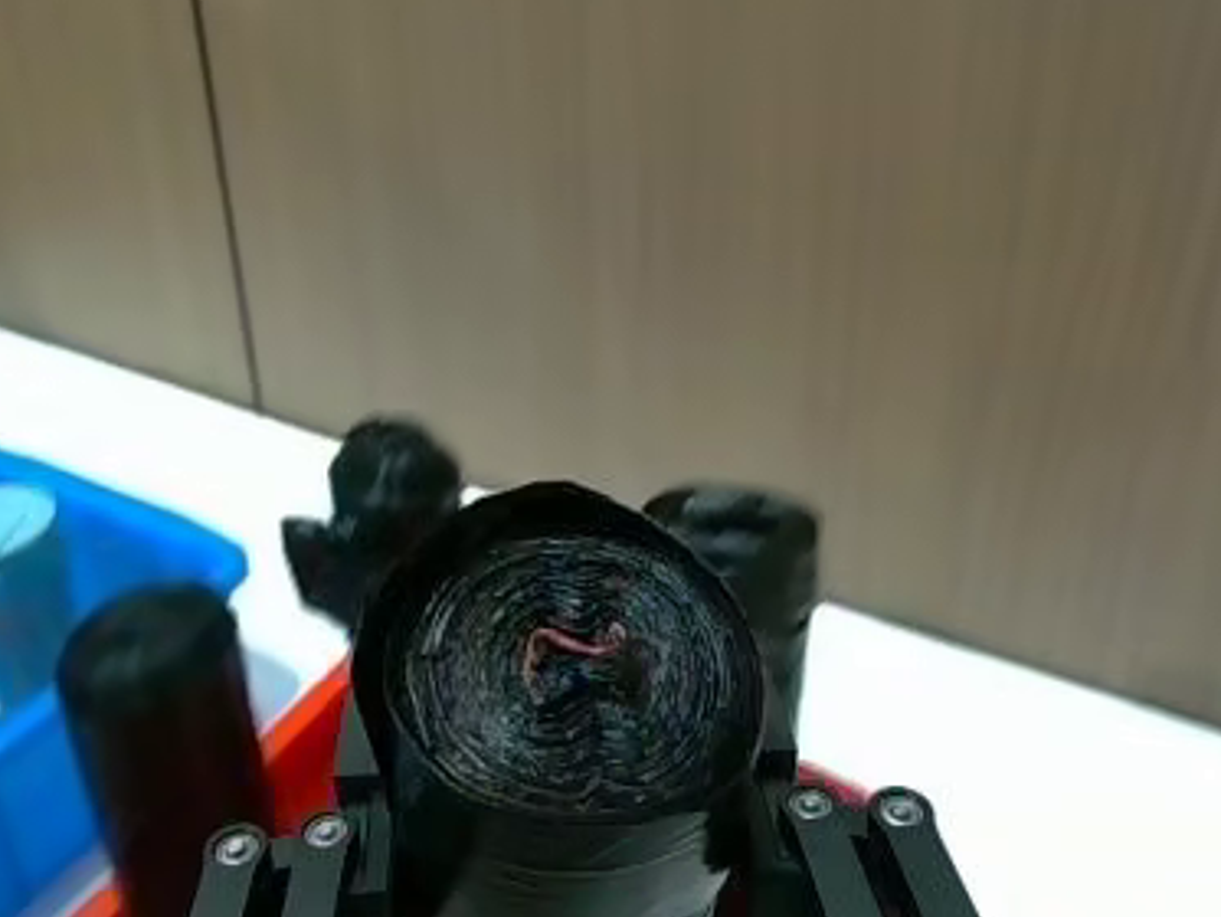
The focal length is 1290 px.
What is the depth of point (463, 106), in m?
0.545
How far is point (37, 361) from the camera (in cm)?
76.6
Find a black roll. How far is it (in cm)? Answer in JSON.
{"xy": [148, 673], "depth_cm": 28.2}
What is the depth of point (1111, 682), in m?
0.492
